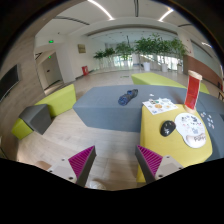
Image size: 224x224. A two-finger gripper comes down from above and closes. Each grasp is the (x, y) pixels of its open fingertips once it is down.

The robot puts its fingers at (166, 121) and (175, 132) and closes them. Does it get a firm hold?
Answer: Yes

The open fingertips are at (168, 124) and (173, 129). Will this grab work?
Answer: No

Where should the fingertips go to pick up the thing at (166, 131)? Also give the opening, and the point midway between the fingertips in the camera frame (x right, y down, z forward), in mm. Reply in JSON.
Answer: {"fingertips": [[159, 125], [176, 131]], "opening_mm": 89, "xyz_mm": [255, 76, 332]}

